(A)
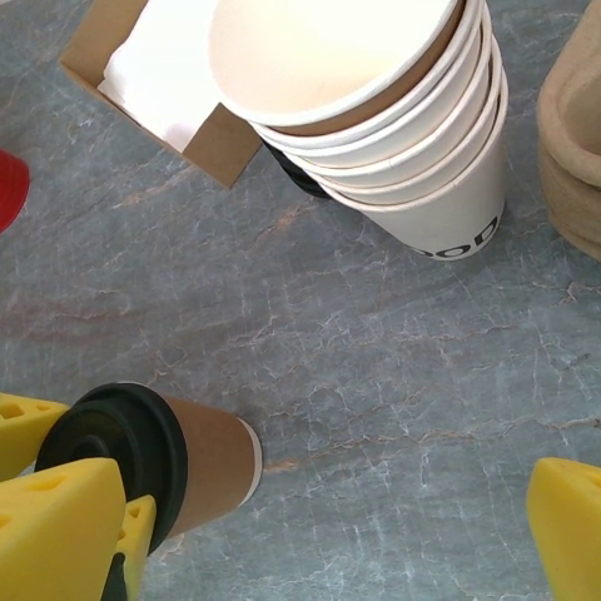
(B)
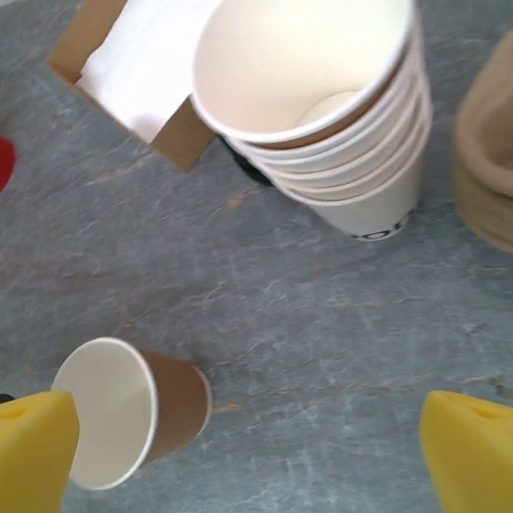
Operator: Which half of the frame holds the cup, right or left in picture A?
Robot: Left.
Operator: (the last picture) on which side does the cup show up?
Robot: Left.
